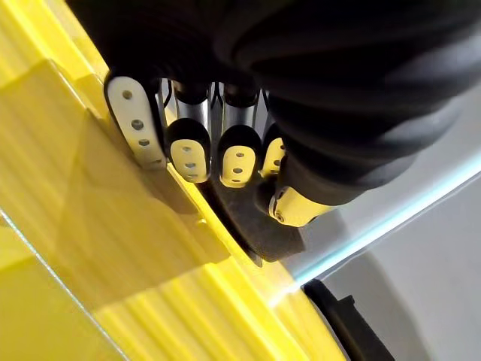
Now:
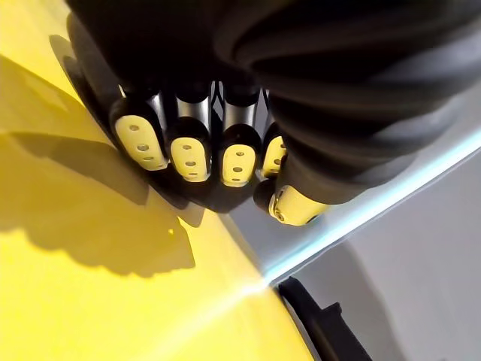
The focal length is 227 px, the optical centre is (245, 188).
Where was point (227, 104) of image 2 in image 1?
on the gripper
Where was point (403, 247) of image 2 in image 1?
[427, 257]
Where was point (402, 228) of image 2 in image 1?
[425, 239]
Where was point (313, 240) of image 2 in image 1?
[336, 250]
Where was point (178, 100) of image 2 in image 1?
on the gripper
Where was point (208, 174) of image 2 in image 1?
on the gripper
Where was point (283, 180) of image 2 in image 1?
on the gripper
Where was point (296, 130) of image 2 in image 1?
on the gripper
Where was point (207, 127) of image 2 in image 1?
on the gripper
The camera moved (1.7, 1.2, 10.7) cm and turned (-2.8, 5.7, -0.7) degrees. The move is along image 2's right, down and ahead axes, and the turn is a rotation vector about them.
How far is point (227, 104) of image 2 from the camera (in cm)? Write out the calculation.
In image 1: it moves with the camera, so can't triangulate
Estimated depth ≈ 9.8 cm
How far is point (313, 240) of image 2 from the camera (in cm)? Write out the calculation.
In image 1: (336, 250)
Lens distortion: small
With the camera's turn undone = (336, 250) rotated by (2.8, -5.7, 0.7) degrees = (309, 237)
Disparity in x = 309 - 313 = -4 px, too small to triangulate
Estimated depth ≈ 82.0 cm
